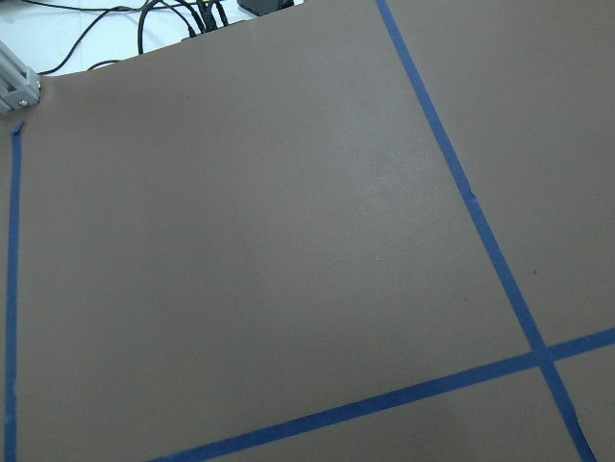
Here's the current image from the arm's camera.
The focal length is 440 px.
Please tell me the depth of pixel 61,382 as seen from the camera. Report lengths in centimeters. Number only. 34.9
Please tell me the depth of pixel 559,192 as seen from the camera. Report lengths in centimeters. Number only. 35.1
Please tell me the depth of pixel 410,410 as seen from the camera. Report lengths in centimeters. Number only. 30.5
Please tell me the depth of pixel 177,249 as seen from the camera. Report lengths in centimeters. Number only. 38.1
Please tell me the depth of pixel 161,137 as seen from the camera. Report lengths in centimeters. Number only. 43.3
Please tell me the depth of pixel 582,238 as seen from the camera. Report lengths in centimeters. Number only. 33.4
